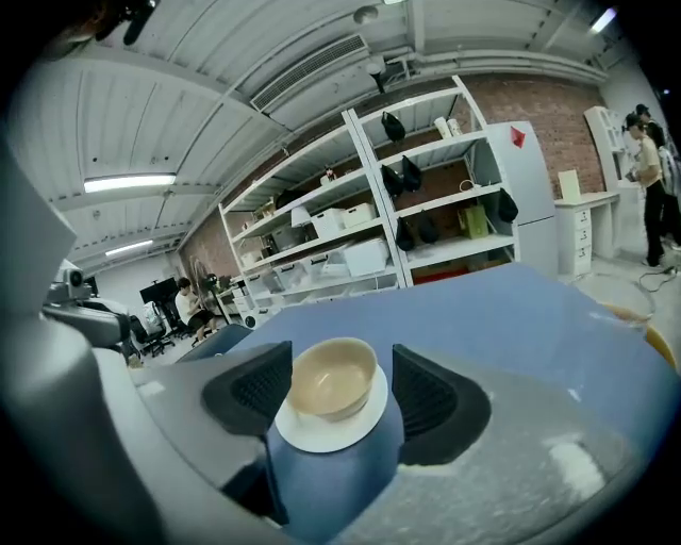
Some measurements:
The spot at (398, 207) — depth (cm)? 170.4 cm
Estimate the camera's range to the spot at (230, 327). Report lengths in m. 0.472 m
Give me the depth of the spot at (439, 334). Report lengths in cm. 22.8 cm
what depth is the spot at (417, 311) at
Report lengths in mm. 314 mm
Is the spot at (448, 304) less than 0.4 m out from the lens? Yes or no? Yes
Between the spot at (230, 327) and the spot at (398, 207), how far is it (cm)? 182.7 cm
